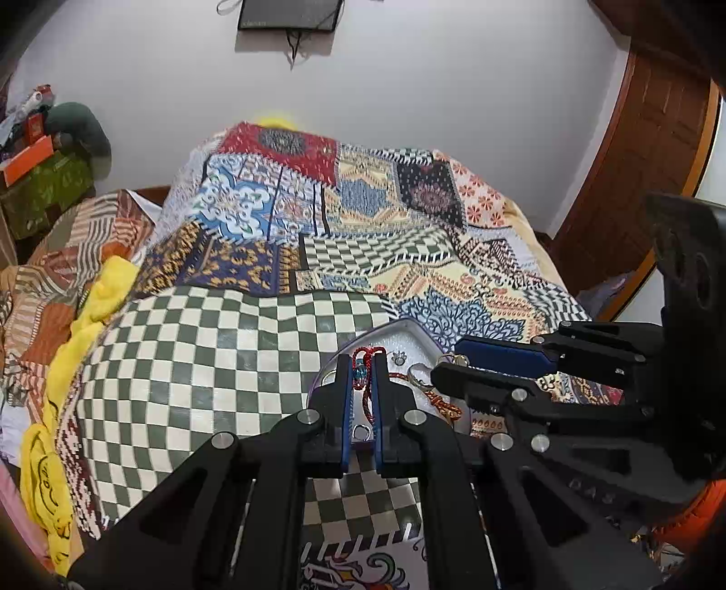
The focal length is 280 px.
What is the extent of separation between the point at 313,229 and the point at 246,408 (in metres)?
0.286

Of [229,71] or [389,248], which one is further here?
[229,71]

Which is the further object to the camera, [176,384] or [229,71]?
[229,71]

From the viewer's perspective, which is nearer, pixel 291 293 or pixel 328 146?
pixel 291 293

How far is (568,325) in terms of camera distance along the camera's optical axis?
0.132 metres

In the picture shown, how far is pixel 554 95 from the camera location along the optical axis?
1.057 meters

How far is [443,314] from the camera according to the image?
0.820 ft

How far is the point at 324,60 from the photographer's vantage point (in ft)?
2.868

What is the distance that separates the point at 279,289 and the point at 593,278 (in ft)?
6.524

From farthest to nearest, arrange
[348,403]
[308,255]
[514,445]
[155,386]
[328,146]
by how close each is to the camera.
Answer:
[328,146]
[308,255]
[155,386]
[348,403]
[514,445]

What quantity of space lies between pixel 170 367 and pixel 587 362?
0.795 feet

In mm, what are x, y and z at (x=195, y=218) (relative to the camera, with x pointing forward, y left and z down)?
(273, 195, -86)

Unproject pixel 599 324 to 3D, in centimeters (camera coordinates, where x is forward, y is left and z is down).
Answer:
(12.5, -14.4, 1.9)

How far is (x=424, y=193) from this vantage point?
0.595 meters

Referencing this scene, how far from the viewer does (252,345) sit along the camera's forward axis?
18.0 centimetres

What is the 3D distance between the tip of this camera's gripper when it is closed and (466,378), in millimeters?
50

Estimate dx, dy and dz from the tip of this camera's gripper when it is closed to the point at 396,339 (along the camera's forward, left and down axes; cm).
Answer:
(6.2, -2.3, -0.2)

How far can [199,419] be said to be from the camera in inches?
5.30

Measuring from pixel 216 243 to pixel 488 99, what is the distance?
1490 millimetres

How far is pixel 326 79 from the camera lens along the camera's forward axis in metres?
0.944

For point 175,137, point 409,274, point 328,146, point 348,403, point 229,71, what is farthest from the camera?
point 175,137

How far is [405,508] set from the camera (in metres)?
0.133

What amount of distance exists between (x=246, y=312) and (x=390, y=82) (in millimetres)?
1275

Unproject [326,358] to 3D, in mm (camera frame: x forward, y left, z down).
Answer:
(194, 27, 47)

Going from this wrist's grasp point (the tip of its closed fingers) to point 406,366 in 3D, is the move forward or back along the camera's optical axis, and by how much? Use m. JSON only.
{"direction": "forward", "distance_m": 0.052}

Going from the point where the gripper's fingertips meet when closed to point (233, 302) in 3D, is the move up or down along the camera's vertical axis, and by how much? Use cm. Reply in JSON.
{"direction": "up", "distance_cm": 2.7}

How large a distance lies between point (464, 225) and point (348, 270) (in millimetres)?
369
